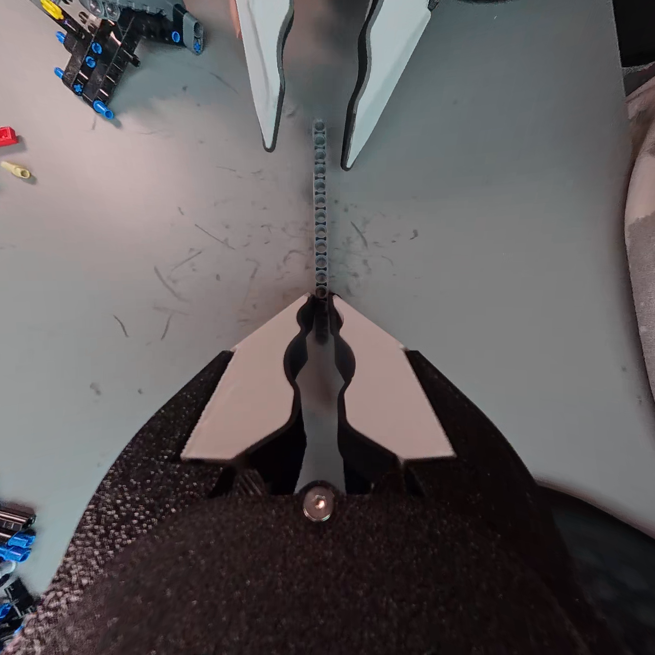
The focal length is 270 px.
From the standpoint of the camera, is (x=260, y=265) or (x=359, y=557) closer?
(x=359, y=557)

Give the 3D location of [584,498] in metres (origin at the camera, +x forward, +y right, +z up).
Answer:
(0.147, 0.137, -0.091)

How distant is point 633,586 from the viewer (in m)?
0.12

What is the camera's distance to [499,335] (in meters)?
0.15

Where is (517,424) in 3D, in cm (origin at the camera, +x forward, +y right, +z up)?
(15.0, 10.4, -5.3)

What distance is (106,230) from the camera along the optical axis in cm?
15.5

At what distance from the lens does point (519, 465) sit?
0.205 feet

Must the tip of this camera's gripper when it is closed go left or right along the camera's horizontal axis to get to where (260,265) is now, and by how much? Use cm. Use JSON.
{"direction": "left", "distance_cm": 3.8}

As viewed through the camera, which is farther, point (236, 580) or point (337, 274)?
point (337, 274)

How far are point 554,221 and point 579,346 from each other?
74 millimetres

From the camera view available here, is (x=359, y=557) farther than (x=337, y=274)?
No

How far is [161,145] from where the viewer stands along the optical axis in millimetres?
161

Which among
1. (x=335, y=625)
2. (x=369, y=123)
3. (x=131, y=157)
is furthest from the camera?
(x=131, y=157)

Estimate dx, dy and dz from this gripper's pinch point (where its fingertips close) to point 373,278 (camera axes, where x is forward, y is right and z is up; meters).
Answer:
(0.004, 0.026, 0.013)

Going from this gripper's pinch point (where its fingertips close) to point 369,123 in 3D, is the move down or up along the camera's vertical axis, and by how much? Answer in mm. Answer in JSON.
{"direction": "up", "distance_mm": 86}

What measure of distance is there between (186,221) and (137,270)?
3.8 cm

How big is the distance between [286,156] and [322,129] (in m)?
0.03

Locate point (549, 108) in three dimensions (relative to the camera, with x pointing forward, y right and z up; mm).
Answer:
(168, 136, 134)

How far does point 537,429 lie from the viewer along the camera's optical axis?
5.91 inches

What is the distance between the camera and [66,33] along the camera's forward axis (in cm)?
16.1

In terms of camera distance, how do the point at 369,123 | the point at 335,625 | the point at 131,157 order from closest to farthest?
the point at 335,625 → the point at 369,123 → the point at 131,157

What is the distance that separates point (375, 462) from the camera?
0.229 feet

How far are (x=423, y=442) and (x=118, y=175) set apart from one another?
20.6 centimetres

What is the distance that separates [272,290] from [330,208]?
59mm

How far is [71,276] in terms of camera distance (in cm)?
15.2

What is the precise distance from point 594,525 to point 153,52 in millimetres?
348

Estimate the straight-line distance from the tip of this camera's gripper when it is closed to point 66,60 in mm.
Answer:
213
